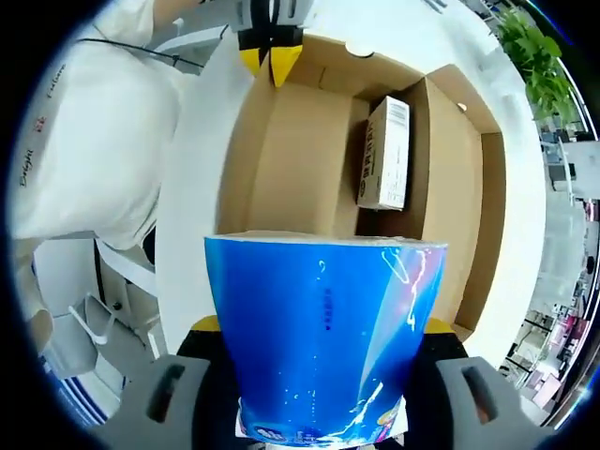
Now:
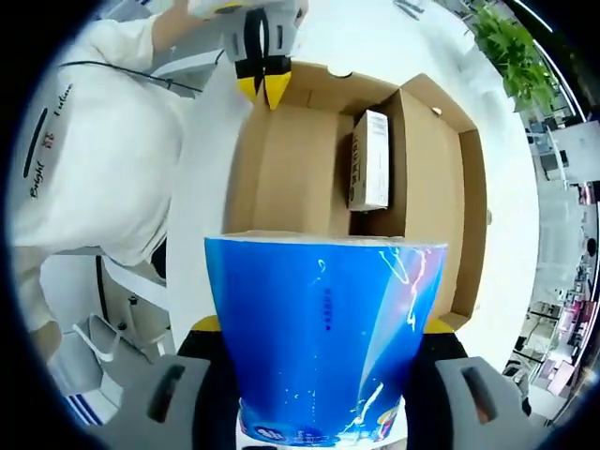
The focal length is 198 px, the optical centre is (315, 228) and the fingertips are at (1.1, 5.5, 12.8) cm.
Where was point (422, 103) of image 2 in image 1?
[447, 96]
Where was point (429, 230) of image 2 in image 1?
[446, 236]
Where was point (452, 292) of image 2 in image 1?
[460, 295]
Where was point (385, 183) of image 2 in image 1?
[403, 180]
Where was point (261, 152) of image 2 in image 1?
[262, 134]
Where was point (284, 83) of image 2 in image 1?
[293, 58]
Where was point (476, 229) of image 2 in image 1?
[492, 235]
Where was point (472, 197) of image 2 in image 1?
[491, 203]
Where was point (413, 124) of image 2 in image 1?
[437, 117]
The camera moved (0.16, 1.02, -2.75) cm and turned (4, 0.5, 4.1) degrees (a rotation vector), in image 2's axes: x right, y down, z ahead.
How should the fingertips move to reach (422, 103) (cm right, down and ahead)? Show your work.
Match in image 1: (447, 96)
Lens distortion: too large to triangulate
Estimated depth ≈ 19.2 cm
Right of the camera ≈ 14.0 cm
Down from the camera ≈ -16.4 cm
From the fingertips = (right, down, depth) − fingertips = (14.0, -16.4, 19.2) − (1.1, 5.5, 12.8) = (12.9, -21.9, 6.4) cm
Between the fingers? no
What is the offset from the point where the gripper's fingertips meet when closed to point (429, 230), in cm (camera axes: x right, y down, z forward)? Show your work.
Match in image 1: (446, 236)
Lens distortion: too large to triangulate
Estimated depth ≈ 19.3 cm
Right of the camera ≈ 12.6 cm
Down from the camera ≈ 0.1 cm
From the fingertips = (right, down, depth) − fingertips = (12.6, 0.1, 19.3) − (1.1, 5.5, 12.8) = (11.5, -5.4, 6.5) cm
Between the fingers? no
